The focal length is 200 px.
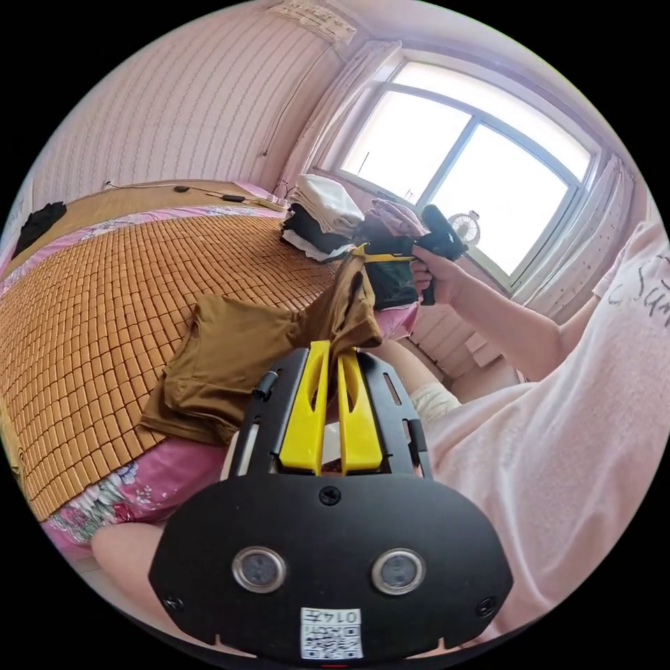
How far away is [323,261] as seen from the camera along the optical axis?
77.0cm

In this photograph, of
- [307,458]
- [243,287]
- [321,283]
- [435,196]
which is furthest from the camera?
[435,196]

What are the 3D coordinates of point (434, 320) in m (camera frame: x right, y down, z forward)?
(0.799, -0.171, 1.529)

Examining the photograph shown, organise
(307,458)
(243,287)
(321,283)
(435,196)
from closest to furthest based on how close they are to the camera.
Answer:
(307,458) → (243,287) → (321,283) → (435,196)

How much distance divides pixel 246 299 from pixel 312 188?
50.4 cm

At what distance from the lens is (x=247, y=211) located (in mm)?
876

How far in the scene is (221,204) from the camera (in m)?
0.824

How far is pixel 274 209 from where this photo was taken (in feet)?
3.503

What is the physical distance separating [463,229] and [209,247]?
155.3 centimetres

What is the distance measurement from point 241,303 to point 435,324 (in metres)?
1.533

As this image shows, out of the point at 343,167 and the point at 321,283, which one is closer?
the point at 321,283

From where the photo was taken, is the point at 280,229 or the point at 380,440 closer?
the point at 380,440

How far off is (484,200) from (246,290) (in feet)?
5.685

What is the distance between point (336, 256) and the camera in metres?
0.804

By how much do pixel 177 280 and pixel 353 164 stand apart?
6.589 feet

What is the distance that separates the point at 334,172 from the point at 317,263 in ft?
5.038

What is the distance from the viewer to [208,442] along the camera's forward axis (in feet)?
0.762

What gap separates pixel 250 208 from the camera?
3.075 ft

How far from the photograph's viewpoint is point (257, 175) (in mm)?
1433

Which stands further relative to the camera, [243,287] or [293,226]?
[293,226]

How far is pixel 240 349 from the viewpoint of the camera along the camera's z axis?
34.8cm

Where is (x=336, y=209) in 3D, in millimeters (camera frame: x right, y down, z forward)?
(-12, -463, 602)

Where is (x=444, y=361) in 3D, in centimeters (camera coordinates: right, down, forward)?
(96.4, 19.0, 163.3)
